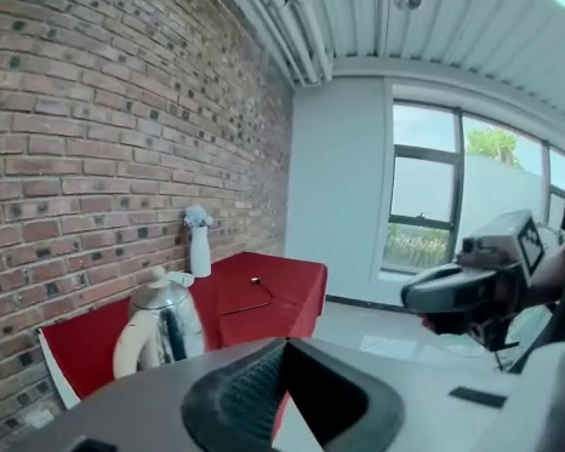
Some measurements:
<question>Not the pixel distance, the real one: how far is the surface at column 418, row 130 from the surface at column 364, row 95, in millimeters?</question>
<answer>756</answer>
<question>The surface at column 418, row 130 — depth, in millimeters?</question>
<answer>1747</answer>
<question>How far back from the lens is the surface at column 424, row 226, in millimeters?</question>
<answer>1834</answer>
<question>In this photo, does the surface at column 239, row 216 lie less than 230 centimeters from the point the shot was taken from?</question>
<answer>yes</answer>
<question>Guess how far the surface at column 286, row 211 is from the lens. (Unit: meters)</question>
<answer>2.11</answer>
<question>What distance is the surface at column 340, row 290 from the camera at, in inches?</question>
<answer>78</answer>
